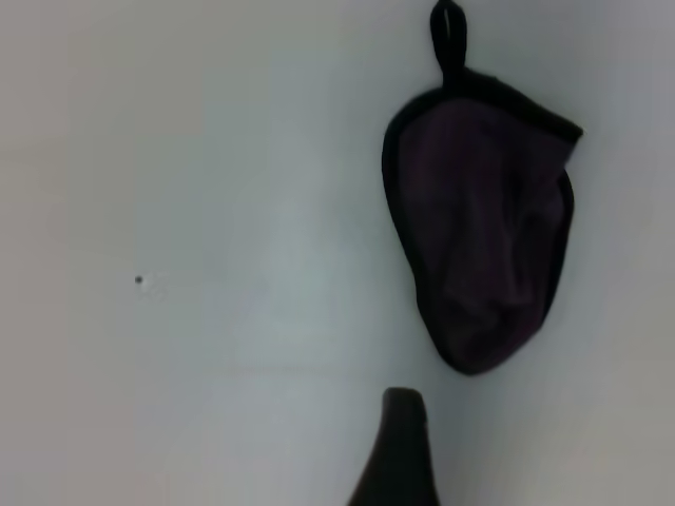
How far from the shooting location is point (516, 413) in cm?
41.4

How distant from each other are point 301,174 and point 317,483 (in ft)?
0.662

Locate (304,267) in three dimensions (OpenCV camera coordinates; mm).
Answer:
(-17, 5, 389)

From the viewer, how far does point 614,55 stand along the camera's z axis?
365 millimetres

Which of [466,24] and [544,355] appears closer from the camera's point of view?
[466,24]

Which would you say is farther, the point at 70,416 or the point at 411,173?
the point at 70,416

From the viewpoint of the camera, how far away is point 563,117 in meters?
0.372

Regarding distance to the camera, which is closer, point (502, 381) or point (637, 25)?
point (637, 25)

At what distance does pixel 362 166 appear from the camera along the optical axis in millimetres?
376

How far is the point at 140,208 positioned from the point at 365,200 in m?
0.132

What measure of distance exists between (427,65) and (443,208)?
81 millimetres

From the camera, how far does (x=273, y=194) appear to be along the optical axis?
37.9 cm

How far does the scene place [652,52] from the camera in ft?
1.197

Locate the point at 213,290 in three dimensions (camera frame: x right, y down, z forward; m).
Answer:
(-0.072, 0.020, 0.391)

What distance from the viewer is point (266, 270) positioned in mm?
389

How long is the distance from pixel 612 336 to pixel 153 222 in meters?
0.290

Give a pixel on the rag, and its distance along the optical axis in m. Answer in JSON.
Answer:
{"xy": [480, 237], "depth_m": 0.363}

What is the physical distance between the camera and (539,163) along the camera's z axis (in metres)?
0.361
